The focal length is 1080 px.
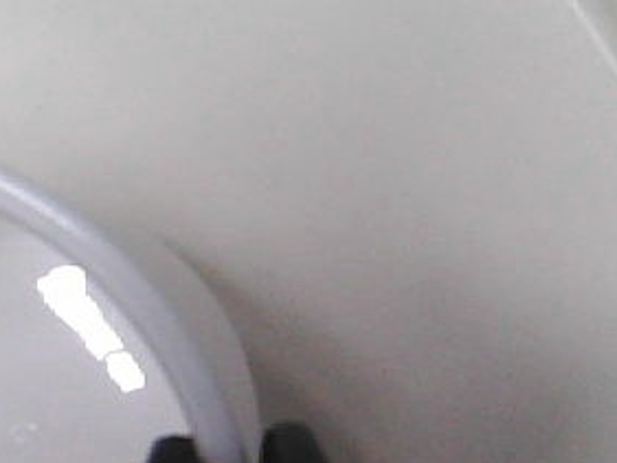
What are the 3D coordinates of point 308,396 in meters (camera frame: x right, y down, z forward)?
(0.000, 0.035, 0.230)

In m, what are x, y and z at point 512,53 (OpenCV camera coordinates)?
(0.046, -0.040, 0.247)

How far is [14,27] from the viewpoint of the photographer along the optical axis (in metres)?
0.22

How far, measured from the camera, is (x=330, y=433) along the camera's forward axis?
0.757 feet

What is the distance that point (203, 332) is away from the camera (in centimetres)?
21.7

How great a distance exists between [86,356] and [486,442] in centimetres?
10.8

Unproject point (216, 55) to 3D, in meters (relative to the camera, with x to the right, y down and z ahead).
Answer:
(-0.020, -0.038, 0.231)

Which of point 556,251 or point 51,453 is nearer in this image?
point 51,453

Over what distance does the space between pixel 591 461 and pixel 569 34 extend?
0.314ft

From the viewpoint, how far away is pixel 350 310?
0.23m

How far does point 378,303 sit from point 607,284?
0.05 metres

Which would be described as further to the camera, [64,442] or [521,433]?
[521,433]

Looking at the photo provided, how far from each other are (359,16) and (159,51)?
0.04 meters

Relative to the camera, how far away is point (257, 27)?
234 millimetres

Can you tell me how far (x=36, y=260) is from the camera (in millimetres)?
161

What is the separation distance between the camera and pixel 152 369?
165 millimetres

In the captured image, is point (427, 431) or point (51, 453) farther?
point (427, 431)

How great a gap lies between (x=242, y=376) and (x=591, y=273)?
0.272 ft

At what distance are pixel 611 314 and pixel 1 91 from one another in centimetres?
14.2

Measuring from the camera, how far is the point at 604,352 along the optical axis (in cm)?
24.7

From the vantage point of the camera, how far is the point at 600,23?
25.0 cm
